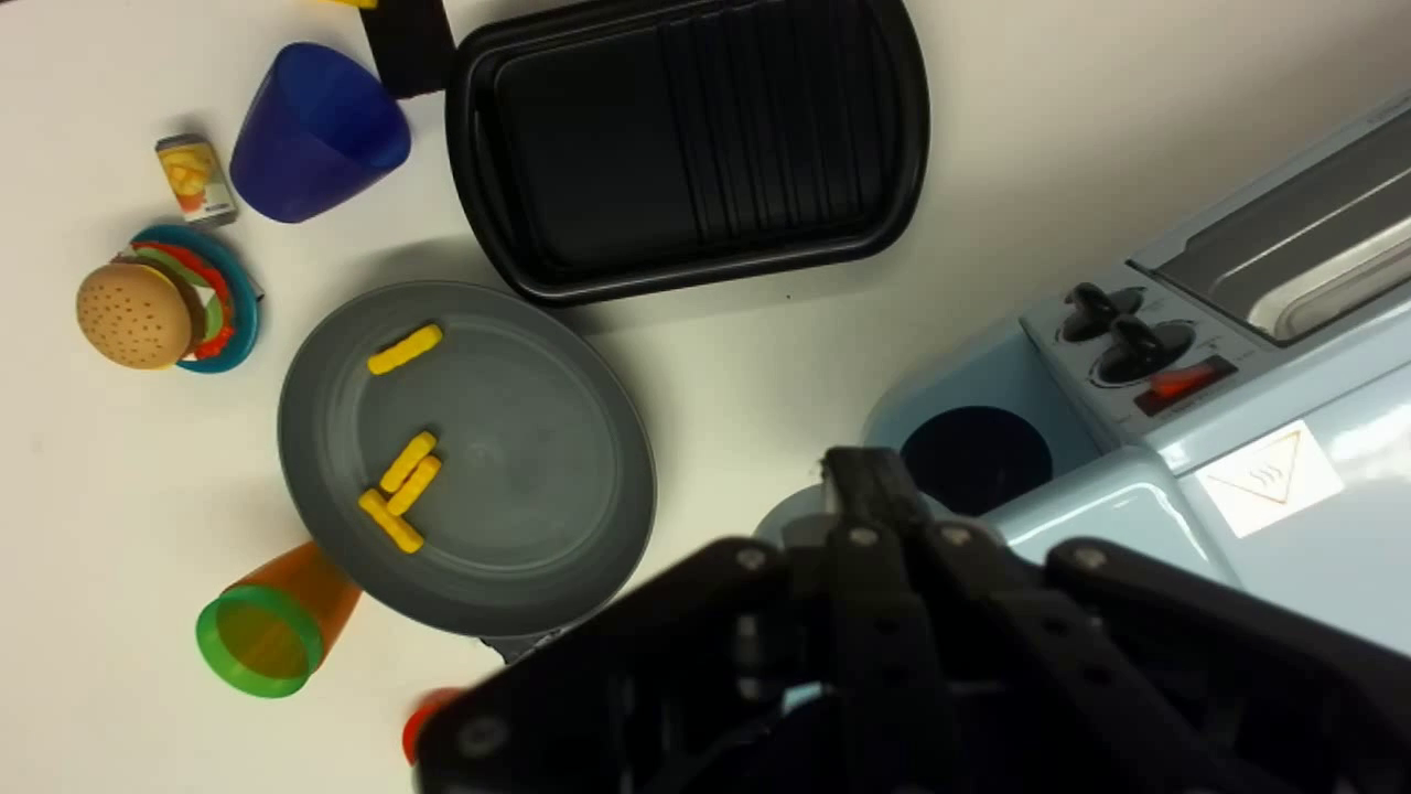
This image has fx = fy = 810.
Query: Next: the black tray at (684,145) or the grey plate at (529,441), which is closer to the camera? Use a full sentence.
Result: In the comparison between the black tray at (684,145) and the grey plate at (529,441), the closer to the camera is the black tray.
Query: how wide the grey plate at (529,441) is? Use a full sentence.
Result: The physical width of the grey plate at (529,441) comes out to 261 mm.
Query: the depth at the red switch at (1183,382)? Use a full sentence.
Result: Relative to the camera, the red switch at (1183,382) sits at a depth of 297 mm.
